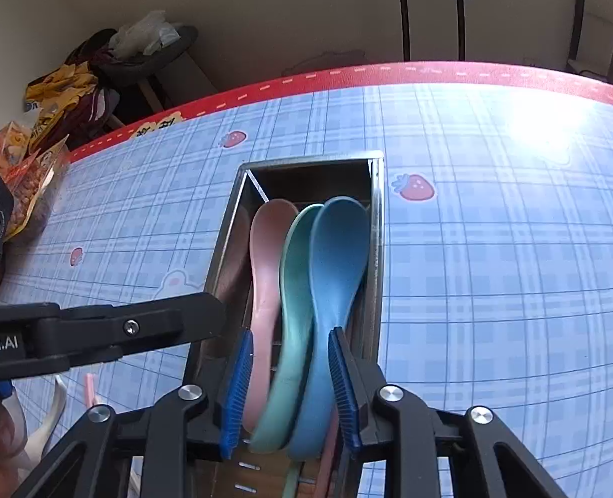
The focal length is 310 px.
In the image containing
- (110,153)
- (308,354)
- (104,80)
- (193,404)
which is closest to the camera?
(193,404)

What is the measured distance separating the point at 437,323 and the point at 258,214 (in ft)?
0.431

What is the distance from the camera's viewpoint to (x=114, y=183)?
32.5 centimetres

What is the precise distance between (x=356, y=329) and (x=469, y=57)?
1160mm

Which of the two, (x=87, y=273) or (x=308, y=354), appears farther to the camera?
(x=87, y=273)

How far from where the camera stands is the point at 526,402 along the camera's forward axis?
0.407ft

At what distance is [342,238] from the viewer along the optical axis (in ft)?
0.539

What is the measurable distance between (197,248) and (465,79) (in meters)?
0.310

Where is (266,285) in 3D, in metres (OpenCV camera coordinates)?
(-0.024, 0.022, 0.183)

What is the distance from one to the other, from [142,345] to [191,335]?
19 mm

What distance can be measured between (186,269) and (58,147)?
41.4cm

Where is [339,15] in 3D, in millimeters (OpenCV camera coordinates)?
(119, -754, 779)

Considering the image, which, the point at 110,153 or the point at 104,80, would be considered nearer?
the point at 110,153

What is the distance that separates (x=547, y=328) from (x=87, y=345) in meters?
0.222

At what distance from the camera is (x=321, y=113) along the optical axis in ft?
0.900

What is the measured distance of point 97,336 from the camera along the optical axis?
7.3 cm

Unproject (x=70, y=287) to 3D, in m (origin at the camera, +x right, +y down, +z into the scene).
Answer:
(-0.258, 0.042, 0.263)

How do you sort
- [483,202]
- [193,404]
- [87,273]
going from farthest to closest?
[87,273]
[483,202]
[193,404]

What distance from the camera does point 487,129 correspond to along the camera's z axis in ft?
0.711

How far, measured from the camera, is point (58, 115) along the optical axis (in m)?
0.539

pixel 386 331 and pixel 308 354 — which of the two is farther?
pixel 386 331

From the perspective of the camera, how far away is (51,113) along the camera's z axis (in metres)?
0.560

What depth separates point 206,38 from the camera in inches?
33.92
